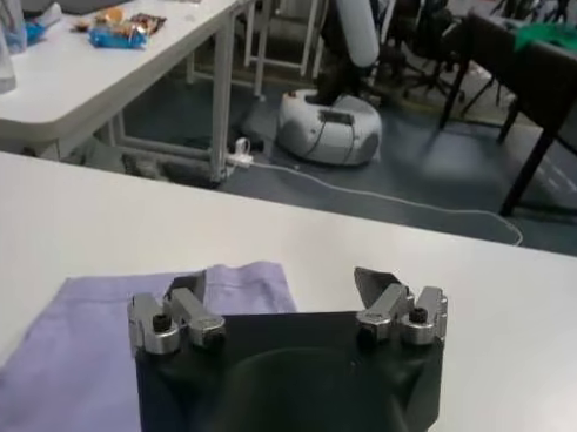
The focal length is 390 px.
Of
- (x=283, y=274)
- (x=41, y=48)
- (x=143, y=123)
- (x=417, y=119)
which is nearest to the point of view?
(x=283, y=274)

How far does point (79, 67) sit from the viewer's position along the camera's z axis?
58.6cm

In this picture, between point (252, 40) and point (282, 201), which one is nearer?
point (282, 201)

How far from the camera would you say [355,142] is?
1983 millimetres

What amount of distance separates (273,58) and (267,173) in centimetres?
204.0

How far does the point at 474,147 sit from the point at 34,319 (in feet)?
9.387

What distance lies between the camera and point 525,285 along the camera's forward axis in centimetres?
32.5

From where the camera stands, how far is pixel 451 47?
2762 mm

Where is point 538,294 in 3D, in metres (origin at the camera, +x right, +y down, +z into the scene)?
(0.208, 0.065, 0.319)

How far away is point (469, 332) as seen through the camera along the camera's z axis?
275 millimetres

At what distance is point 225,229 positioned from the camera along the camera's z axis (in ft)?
1.072

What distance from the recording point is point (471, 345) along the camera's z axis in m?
0.266

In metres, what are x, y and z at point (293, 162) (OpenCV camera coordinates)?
(0.025, -0.289, 2.117)

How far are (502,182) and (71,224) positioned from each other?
2446 mm

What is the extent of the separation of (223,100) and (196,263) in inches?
54.36

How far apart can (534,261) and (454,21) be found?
131.35 inches

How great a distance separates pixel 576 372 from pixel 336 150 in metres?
1.795

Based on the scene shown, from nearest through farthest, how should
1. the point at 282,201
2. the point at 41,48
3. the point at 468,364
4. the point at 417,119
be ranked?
1. the point at 468,364
2. the point at 41,48
3. the point at 282,201
4. the point at 417,119

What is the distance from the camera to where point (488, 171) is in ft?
7.791

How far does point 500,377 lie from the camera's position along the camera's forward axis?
0.814 ft

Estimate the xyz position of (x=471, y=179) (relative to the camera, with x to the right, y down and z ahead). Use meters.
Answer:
(1.072, -0.216, 2.266)

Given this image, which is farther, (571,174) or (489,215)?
(571,174)

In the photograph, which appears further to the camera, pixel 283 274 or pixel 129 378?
pixel 283 274
